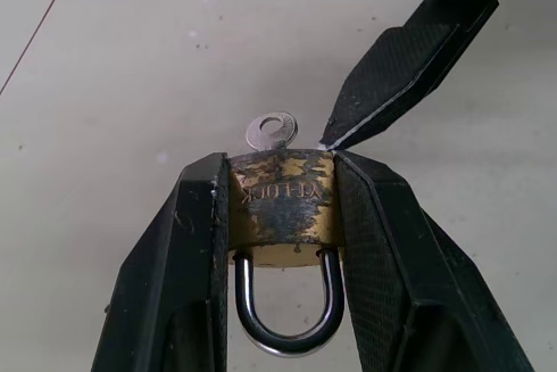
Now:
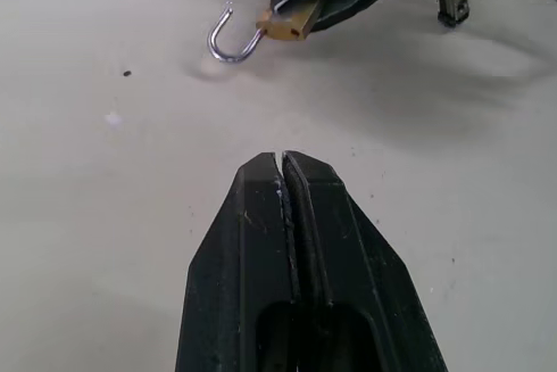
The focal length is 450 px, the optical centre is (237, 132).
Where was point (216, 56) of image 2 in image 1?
hidden
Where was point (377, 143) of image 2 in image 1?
hidden
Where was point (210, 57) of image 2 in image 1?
hidden
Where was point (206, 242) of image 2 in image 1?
on the gripper
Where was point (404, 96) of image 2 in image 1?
hidden
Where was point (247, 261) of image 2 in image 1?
on the gripper
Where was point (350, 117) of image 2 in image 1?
hidden
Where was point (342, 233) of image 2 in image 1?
on the gripper
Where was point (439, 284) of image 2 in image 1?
out of view
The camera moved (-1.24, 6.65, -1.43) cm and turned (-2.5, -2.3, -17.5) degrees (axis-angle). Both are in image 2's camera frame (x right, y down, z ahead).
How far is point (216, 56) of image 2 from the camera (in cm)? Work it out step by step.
In image 1: hidden, so can't triangulate
Depth by eye ≈ 18.6 cm
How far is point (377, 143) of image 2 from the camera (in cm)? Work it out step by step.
In image 1: hidden, so can't triangulate
Depth by eye ≈ 16.9 cm
